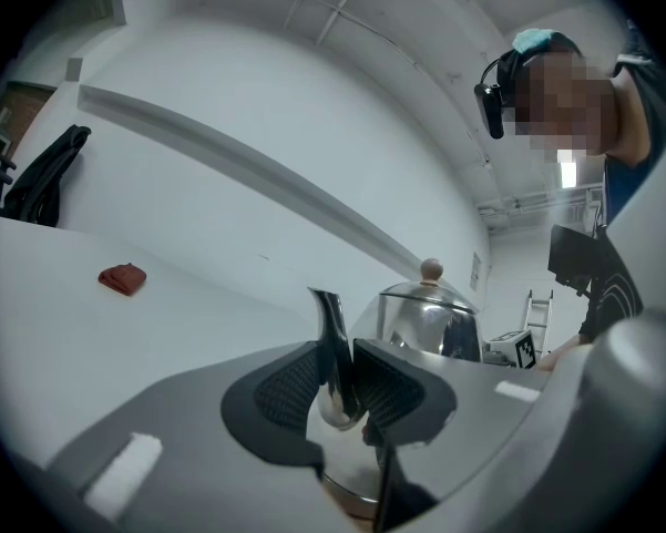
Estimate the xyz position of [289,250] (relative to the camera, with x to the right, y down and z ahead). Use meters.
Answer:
(-0.267, -0.096, 1.015)

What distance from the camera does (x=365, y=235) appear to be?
1.248 m

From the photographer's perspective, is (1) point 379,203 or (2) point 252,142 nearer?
(2) point 252,142

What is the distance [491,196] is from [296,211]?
280.0cm

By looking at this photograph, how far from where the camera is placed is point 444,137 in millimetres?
1467

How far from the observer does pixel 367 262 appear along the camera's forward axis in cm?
127.1

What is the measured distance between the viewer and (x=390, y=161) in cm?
119.7

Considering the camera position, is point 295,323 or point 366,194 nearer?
point 295,323

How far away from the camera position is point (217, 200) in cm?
82.2

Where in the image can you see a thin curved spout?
(331, 341)

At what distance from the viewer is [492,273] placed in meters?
2.211

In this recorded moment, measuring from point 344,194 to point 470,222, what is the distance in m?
2.107

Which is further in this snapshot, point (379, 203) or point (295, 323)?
point (379, 203)

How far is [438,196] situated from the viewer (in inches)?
59.43

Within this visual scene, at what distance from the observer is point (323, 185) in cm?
93.9

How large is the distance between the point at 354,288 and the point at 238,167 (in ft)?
3.671

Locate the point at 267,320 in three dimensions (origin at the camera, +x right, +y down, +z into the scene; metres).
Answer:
(-0.253, 0.210, 0.611)

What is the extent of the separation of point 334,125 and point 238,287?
1240 millimetres
